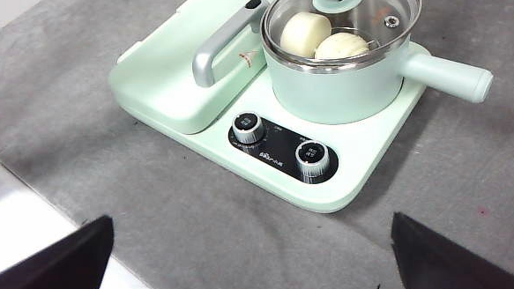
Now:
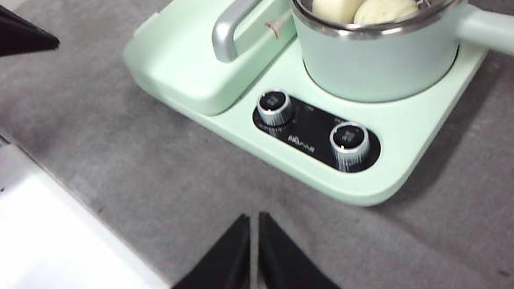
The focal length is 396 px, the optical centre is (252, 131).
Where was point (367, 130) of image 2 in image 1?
[327, 147]
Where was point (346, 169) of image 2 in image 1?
[310, 181]
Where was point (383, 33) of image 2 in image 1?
[339, 68]
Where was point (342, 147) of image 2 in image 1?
[306, 162]
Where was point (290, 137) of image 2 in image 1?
[261, 154]
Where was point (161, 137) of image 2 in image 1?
[142, 154]
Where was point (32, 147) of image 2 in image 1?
[14, 164]
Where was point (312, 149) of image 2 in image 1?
[280, 164]
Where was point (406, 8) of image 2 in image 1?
[359, 47]
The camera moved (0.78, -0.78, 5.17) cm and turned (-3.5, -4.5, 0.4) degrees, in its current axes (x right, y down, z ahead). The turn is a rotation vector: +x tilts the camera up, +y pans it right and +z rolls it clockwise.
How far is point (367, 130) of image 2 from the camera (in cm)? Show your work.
In image 1: (327, 147)
Lens distortion: small
With the camera's turn undone = (327, 147) rotated by (3.5, 4.5, -0.4) degrees = (360, 122)
Disparity in y = 122 - 130 = -8 px, too small to triangulate
Depth by eye ~ 36.2 cm
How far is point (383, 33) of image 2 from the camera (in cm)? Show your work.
In image 1: (339, 68)
Lens distortion: small
With the camera's turn undone = (339, 68) rotated by (3.5, 4.5, -0.4) degrees = (373, 41)
Disparity in x = 373 - 383 = -10 px
Pixels from centre = 373 - 252 = 121 px
Depth = (focal length * move right - pixels from centre * move ahead) / disparity = (396 * 0.78 - 121 * 5.17) / (-10) = (308.88 - 625.57) / (-10) = -316.69 / (-10) = 31.7 cm
